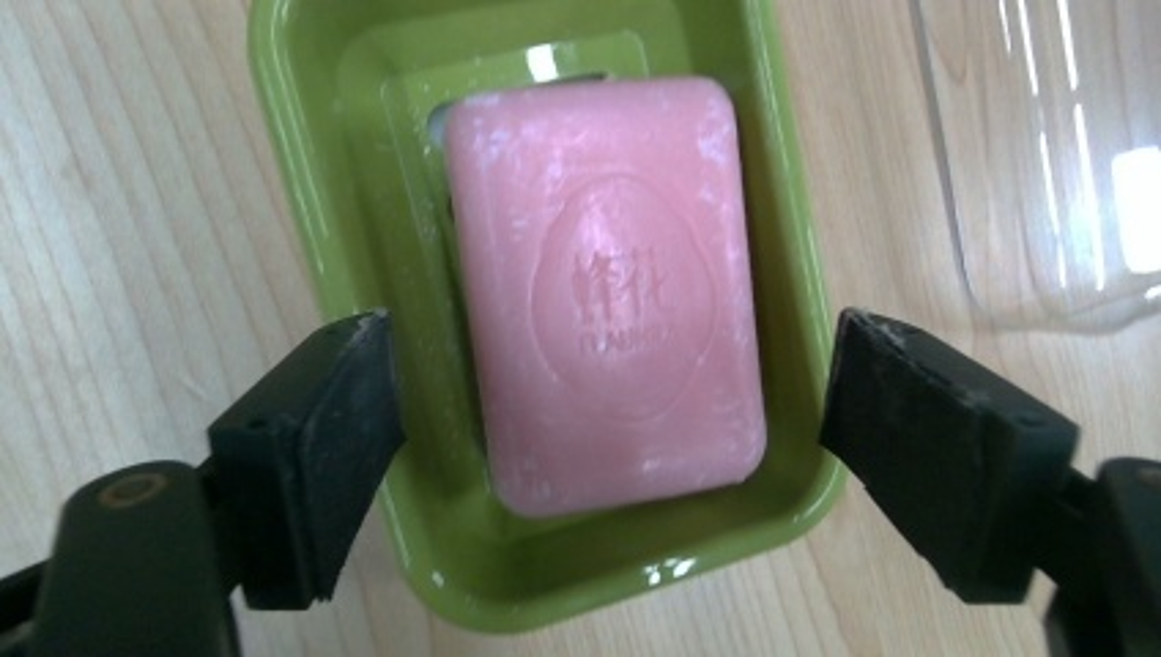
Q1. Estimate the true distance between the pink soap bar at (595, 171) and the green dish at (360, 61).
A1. 5.0 cm

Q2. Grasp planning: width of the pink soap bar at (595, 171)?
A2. 5.1 cm

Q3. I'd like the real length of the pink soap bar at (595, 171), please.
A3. 7.5 cm

